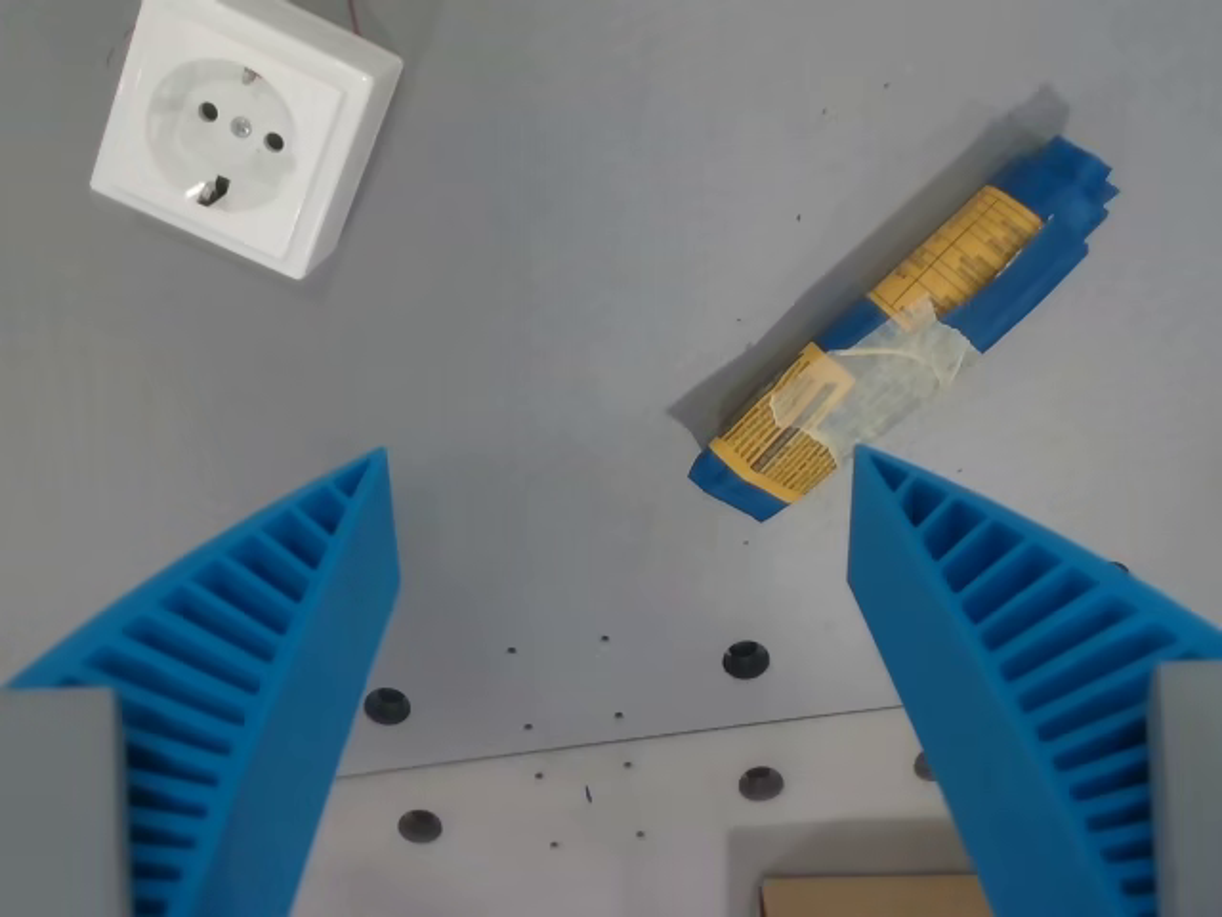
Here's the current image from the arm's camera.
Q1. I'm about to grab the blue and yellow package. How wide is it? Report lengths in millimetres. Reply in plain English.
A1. Looks like 37 millimetres.

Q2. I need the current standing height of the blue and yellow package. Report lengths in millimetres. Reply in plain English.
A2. It stands 32 millimetres high.

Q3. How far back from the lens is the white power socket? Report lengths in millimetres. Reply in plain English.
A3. 325 millimetres from the camera.

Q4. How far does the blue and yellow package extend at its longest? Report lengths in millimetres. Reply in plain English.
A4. Around 154 millimetres, longest side.

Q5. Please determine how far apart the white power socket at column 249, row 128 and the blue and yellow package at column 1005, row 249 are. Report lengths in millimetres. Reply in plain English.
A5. About 222 millimetres, straight-line.

